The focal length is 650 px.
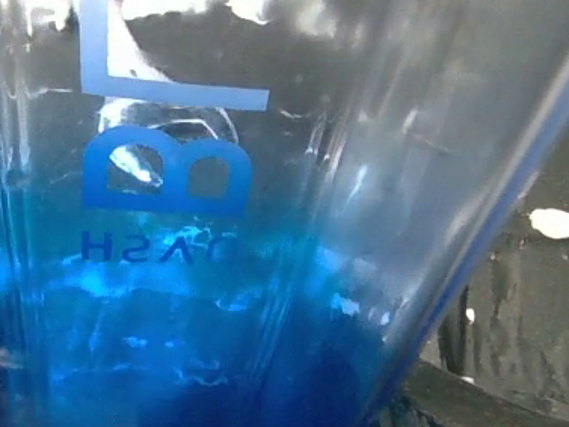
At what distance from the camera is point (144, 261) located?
0.065 m

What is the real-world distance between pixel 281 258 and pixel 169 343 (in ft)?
0.053

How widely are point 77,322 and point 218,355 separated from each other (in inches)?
0.66

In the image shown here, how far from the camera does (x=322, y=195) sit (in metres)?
0.066

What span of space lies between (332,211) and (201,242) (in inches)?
0.53

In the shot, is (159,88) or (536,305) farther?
(536,305)

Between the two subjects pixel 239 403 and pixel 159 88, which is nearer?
pixel 159 88

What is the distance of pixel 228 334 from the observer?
74 millimetres

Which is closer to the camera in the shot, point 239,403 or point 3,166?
point 3,166

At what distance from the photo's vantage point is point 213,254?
0.067 meters

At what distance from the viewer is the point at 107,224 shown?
2.44 inches

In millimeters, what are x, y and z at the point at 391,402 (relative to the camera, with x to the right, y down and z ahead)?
(13, 24, 88)

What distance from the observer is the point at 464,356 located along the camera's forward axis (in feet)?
0.910

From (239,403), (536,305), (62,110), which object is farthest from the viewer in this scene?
(536,305)

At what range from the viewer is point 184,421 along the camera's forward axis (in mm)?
81

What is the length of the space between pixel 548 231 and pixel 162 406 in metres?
0.246

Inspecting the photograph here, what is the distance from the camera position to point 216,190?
6.3 centimetres

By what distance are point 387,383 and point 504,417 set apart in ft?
0.046

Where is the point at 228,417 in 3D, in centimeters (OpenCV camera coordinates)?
(-0.7, 2.6, 8.3)

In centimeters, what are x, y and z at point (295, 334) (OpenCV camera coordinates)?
(0.1, 1.4, 7.6)

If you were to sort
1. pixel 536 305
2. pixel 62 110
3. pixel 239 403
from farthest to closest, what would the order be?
1. pixel 536 305
2. pixel 239 403
3. pixel 62 110

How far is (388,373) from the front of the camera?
87mm

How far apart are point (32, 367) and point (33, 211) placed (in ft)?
0.073
